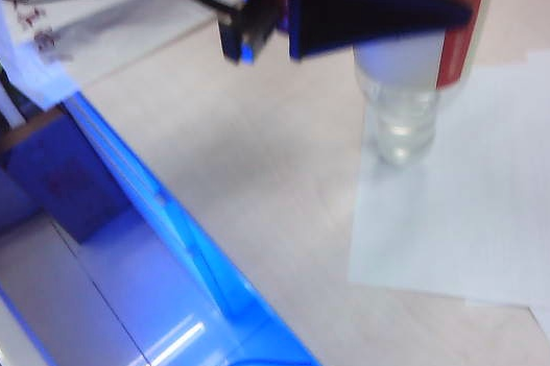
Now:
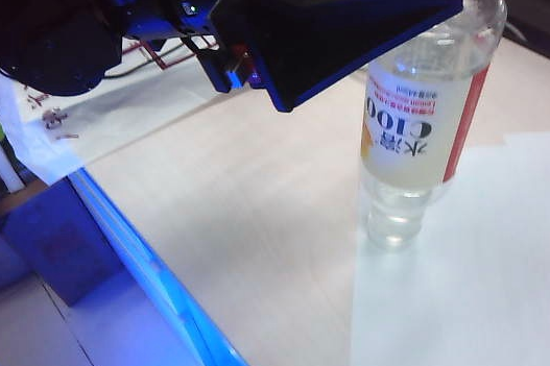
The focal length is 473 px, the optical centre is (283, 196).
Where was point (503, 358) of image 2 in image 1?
[512, 276]
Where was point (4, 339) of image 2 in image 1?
[17, 275]
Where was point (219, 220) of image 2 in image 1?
[222, 144]
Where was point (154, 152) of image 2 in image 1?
[153, 75]
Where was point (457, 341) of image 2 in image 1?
[466, 260]
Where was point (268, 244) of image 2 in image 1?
[273, 167]
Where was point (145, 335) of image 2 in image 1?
[155, 270]
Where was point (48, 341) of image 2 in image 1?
[60, 276]
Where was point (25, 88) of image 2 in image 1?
[15, 6]
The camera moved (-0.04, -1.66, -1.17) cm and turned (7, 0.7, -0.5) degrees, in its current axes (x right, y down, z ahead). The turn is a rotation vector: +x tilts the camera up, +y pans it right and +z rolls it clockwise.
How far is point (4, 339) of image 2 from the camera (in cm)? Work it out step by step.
Same point in image 1: (17, 275)
Lens distortion: small
Without the rotation = (17, 275) rotated by (-7, -0.7, 0.5) degrees = (1, 334)
Shift in y = 334 - 339 = -5 px, too small to triangulate
Depth by eye ≈ 123.4 cm
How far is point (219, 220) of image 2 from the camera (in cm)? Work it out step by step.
Same point in image 1: (222, 144)
Lens distortion: small
Without the rotation = (222, 144) rotated by (-7, -0.7, 0.5) degrees = (217, 201)
Shift in y = 201 - 220 = -19 px
Pixels from centre = 201 - 196 = 5 px
Depth = (focal length · move down - pixels from centre · move ahead) / shift = (473 · (-1.66) - 5 · (-1.17)) / (-19) = (-785.18 - (-5.85)) / (-19) = -779.33 / (-19) = 41.0 cm
